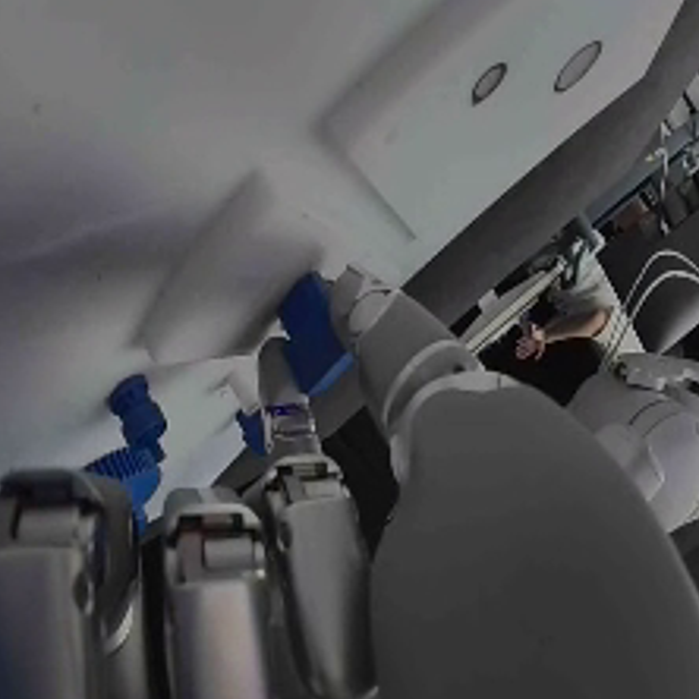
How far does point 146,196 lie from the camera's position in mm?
75

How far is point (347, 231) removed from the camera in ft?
0.467

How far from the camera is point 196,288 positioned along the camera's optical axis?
0.102 metres

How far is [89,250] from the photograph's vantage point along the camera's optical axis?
0.242 ft

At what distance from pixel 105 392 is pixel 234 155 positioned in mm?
70

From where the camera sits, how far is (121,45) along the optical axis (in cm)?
5.0

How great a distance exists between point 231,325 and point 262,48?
7.3 centimetres

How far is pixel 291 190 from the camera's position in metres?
0.106

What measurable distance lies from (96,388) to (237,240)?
55mm

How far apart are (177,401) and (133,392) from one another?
1.61 inches

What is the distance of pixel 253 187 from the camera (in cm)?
9.5

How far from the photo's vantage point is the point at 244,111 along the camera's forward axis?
7.6 cm

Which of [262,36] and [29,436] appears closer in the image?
[262,36]

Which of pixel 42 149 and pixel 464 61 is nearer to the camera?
pixel 42 149

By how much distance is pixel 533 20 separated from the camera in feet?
0.301

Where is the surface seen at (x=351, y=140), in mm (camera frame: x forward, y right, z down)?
(96, 0, -39)

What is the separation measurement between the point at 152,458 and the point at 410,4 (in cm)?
11.8

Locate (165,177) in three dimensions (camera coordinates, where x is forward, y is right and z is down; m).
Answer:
(0.075, -0.035, -0.027)

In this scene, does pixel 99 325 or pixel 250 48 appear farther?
pixel 99 325

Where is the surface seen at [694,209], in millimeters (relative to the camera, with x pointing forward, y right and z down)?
(1118, 1127, -431)

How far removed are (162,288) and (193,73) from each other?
0.050 metres
